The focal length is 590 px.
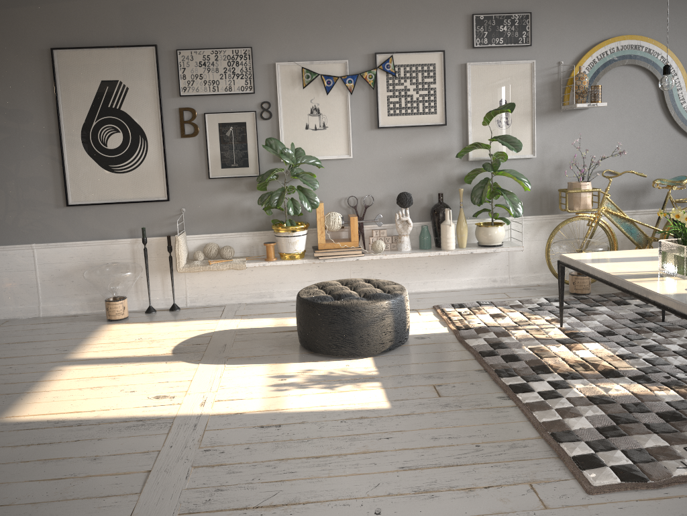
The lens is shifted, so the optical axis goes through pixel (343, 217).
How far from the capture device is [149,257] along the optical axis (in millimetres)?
4876

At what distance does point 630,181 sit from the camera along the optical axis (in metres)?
5.13

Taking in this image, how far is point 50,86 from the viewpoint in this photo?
4.67 metres

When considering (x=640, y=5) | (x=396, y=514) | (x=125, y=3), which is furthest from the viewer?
(x=640, y=5)

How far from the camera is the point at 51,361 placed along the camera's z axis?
12.3 feet

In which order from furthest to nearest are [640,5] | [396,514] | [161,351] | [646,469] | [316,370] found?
[640,5] > [161,351] > [316,370] > [646,469] > [396,514]

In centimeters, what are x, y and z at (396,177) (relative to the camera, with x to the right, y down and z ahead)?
(44, -33, 497)

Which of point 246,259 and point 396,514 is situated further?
point 246,259

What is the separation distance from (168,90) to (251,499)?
3458mm

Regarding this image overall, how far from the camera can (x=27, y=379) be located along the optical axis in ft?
11.3

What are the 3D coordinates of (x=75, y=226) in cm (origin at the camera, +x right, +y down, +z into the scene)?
(-217, 8, 481)

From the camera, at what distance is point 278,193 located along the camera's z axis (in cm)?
450

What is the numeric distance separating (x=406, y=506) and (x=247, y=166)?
3267 millimetres

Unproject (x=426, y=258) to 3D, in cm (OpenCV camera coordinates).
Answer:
(71, 35, 506)

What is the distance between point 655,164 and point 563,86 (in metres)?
1.07

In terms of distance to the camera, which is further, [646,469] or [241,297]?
[241,297]

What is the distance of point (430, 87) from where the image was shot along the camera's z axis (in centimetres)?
488

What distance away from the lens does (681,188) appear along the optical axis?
493cm

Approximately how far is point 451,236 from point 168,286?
2.36 meters

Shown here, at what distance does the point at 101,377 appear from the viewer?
343cm

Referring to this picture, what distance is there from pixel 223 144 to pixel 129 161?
765mm

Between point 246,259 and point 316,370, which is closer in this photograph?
point 316,370

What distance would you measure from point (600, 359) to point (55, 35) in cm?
449
